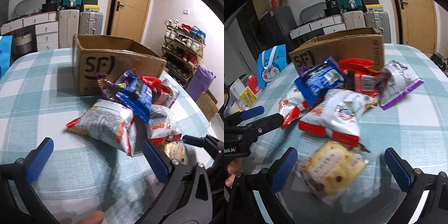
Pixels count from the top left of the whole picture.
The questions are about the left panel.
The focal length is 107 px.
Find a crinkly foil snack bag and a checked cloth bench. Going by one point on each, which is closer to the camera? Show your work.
Crinkly foil snack bag: pixel (104, 127), depth ~ 16.5 cm
Checked cloth bench: pixel (20, 110), depth ~ 22.5 cm
Compare the depths: 16.5 < 22.5
Closer: crinkly foil snack bag
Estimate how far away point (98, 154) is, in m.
0.19
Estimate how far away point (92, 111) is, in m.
0.19
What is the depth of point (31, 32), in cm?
118.2
